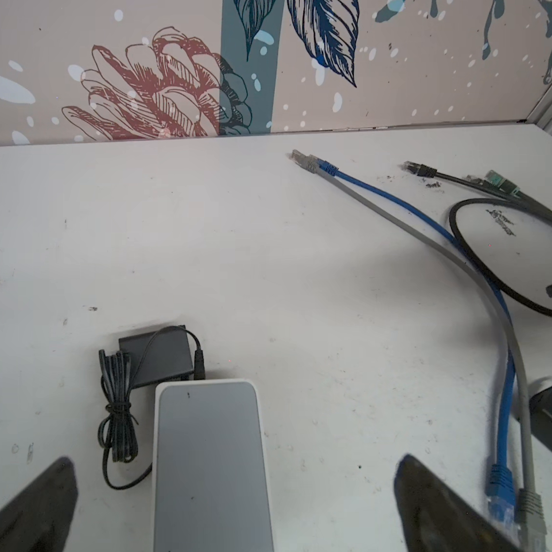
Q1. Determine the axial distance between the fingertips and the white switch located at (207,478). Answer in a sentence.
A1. The forward offset of the white switch located at (207,478) from the gripper's fingertips along the tool axis is 6.4 centimeters.

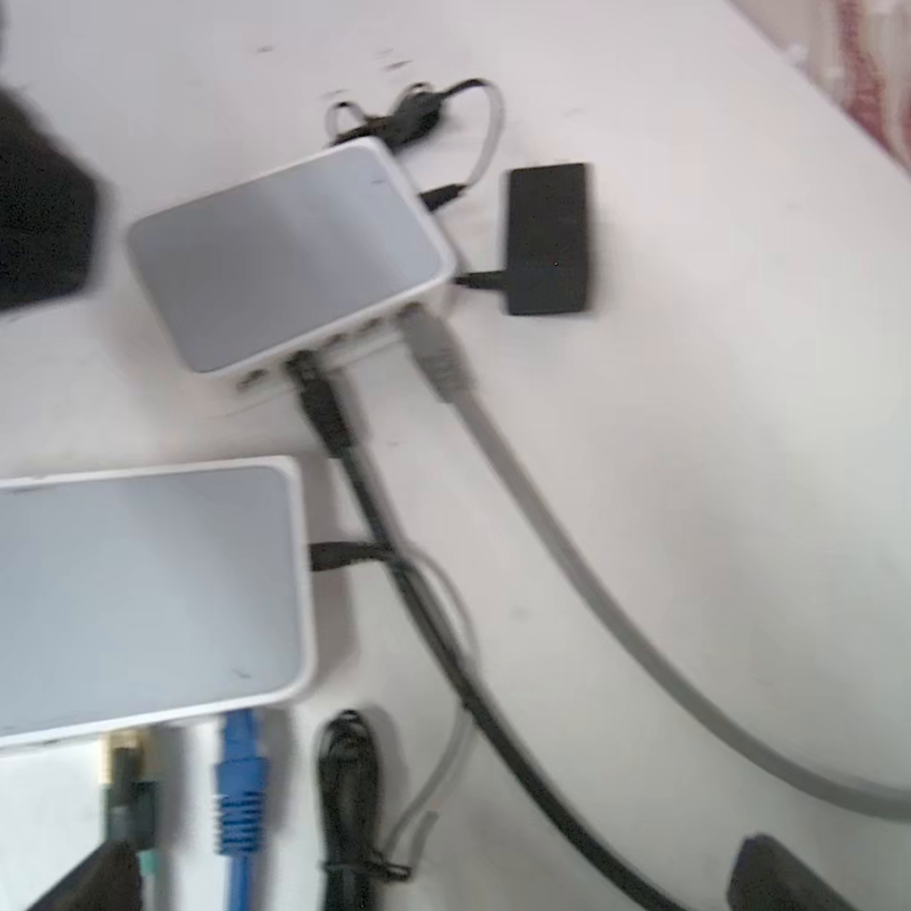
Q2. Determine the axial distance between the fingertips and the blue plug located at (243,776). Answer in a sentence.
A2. The forward offset of the blue plug located at (243,776) from the gripper's fingertips along the tool axis is 5.6 centimeters.

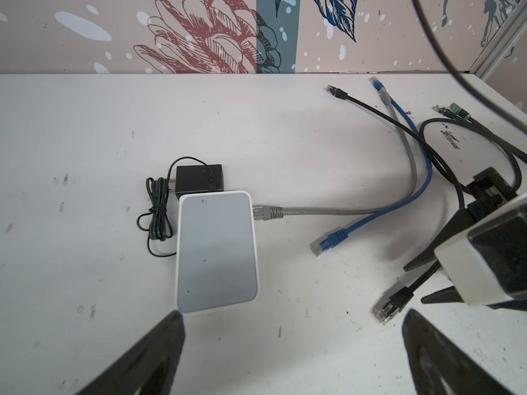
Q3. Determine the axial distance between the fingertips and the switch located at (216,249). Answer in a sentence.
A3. The forward offset of the switch located at (216,249) from the gripper's fingertips along the tool axis is 10.0 centimeters.

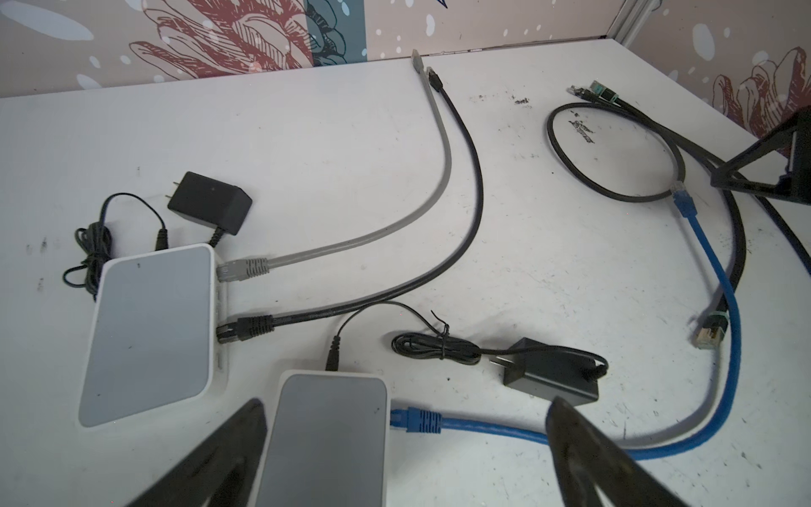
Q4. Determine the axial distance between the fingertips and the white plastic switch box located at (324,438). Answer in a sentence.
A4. The forward offset of the white plastic switch box located at (324,438) from the gripper's fingertips along the tool axis is 3.9 centimeters.

